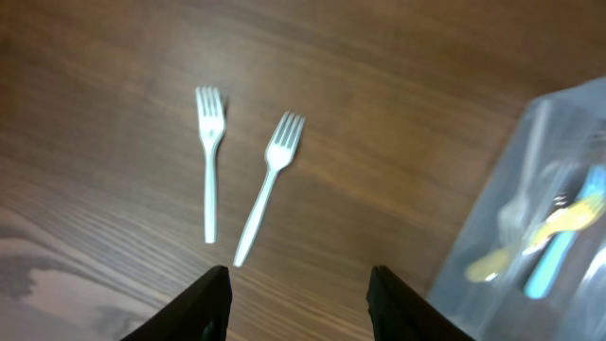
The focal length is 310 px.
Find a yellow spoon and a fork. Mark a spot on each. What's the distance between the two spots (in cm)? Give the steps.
Yellow spoon: at (575, 217), depth ~ 33.0 cm
Fork: at (280, 151), depth ~ 32.1 cm
Offset across the image ~ 32.7 cm
Depth offset = 33.0 - 32.1 = 0.9 cm
Straight-line distance = sqrt(offset across the image**2 + depth offset**2) = sqrt(32.7**2 + 0.9**2) = 32.7 cm
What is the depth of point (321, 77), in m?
0.324
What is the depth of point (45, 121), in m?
0.335
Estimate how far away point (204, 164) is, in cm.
33.5
